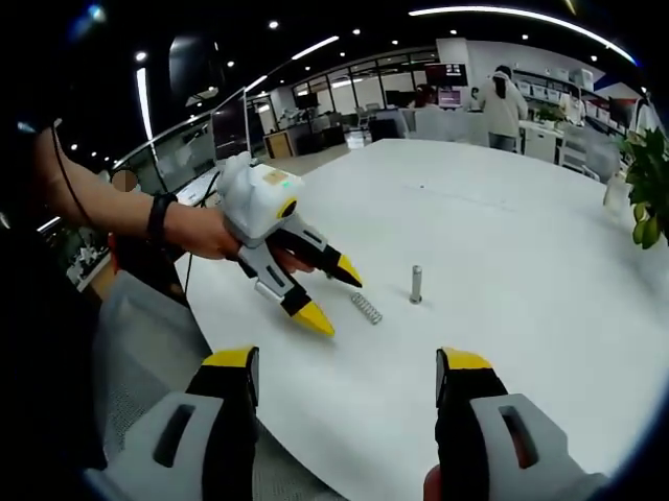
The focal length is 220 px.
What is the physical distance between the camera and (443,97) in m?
2.363

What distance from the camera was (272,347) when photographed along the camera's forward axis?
26.9cm

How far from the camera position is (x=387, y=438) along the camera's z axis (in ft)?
0.511

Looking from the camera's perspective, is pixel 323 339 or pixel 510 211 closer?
pixel 323 339

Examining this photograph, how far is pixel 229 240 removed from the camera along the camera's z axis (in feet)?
0.702

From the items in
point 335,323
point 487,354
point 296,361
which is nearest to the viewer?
point 487,354

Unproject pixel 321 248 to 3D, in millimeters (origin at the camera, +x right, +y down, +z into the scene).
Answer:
(-26, -8, 268)

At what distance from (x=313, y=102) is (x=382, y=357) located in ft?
19.237

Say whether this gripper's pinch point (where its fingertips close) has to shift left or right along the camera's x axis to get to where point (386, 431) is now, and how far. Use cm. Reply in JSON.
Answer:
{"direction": "right", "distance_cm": 3.8}

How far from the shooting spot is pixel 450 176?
0.571 metres

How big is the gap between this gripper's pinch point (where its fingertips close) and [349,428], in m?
0.121

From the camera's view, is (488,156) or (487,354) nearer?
(487,354)

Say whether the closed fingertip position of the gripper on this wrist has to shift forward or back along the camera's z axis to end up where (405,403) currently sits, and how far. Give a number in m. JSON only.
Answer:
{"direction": "forward", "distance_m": 0.056}

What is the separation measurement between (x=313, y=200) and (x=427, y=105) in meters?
1.971

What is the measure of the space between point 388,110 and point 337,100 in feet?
5.991

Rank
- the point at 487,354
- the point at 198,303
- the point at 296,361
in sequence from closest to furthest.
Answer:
the point at 487,354 < the point at 296,361 < the point at 198,303

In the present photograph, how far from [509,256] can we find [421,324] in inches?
8.01

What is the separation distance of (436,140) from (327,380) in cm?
131.9

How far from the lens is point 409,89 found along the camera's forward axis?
4.640 m

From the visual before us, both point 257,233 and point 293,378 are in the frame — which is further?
point 293,378

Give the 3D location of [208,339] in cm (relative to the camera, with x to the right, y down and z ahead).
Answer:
(-21.9, 13.8, 29.4)

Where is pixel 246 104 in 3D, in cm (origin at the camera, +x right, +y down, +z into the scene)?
(-28.1, -43.8, 49.0)

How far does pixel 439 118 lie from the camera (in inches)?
40.69

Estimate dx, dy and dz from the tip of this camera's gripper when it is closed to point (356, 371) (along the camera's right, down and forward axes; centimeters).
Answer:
(1.2, 6.8, 9.8)

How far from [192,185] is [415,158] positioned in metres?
0.854

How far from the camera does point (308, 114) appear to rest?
4.770m

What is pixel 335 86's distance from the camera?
4995 mm
